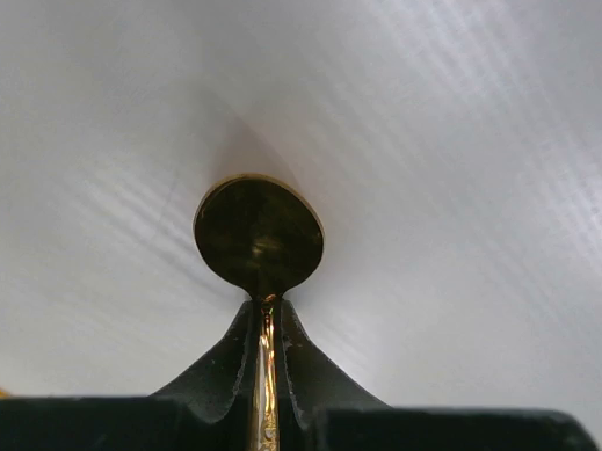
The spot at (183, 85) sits 10.9 cm from the camera.
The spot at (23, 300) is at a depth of 14.8 cm.
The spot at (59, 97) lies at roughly 11.0 cm from the camera.
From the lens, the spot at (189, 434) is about 3.3 cm away.
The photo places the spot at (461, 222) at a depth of 13.3 cm.
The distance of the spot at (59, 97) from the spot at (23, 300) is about 7.7 cm.
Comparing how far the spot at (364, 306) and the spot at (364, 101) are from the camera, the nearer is the spot at (364, 101).
